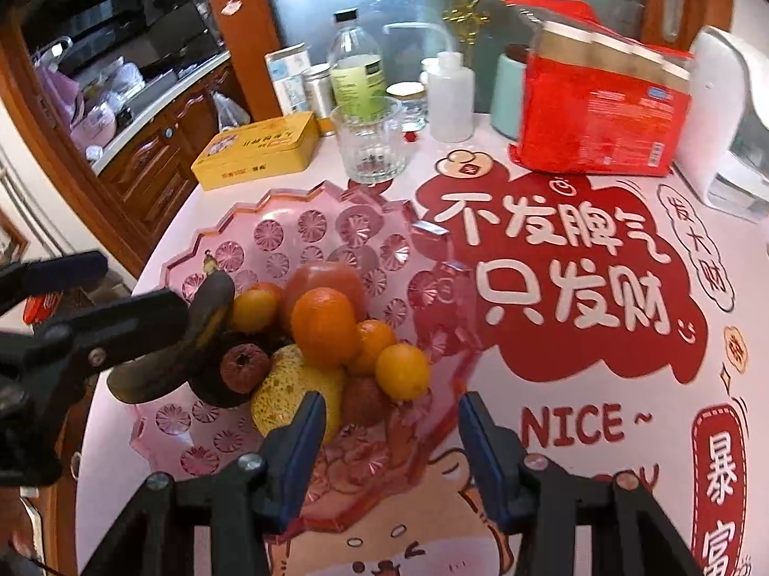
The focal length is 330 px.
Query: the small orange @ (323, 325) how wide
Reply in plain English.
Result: 38 mm or so.
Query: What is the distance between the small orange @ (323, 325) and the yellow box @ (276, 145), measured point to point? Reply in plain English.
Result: Approximately 319 mm.
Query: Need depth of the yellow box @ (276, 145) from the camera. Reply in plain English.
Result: Close to 369 mm.
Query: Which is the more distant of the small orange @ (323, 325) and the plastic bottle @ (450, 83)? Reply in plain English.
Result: The plastic bottle.
